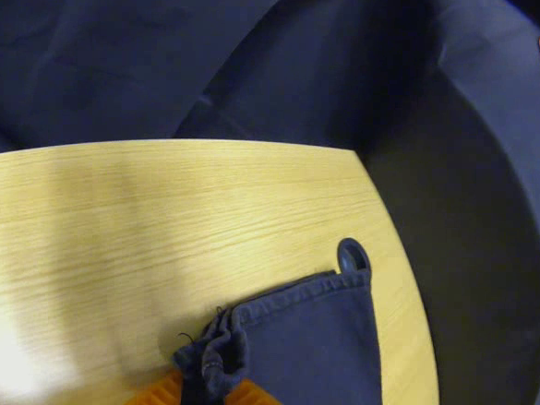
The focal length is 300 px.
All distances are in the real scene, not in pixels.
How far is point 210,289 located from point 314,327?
0.083m

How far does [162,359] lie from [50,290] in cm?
7.1

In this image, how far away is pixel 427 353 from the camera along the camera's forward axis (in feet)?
1.040

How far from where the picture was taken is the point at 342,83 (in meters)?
0.383

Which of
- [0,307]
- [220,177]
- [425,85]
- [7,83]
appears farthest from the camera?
[7,83]

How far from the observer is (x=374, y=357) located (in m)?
0.214

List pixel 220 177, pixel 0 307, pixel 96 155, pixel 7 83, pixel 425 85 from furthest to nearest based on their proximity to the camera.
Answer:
pixel 7 83 > pixel 425 85 > pixel 220 177 > pixel 96 155 > pixel 0 307

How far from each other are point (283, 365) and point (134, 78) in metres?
0.481

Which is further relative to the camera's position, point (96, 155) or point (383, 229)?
point (383, 229)

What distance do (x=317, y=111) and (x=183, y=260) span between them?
1.165 feet

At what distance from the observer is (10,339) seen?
0.080m

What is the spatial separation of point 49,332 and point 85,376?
0.099ft

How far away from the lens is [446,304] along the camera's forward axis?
314 mm

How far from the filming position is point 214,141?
231 mm

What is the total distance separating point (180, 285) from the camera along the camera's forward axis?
0.152 meters

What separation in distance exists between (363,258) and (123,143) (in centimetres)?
23.7

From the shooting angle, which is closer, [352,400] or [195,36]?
[352,400]

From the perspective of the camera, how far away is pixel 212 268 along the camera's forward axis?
17.1 centimetres

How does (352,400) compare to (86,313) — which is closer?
(86,313)

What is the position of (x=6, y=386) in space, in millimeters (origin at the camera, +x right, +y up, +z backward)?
(-114, -88, -66)

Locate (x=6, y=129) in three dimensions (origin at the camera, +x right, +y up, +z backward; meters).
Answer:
(-0.538, 0.220, -0.435)

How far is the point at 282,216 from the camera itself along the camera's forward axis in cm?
23.5

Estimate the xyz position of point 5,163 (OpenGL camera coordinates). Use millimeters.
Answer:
(-144, 35, -117)
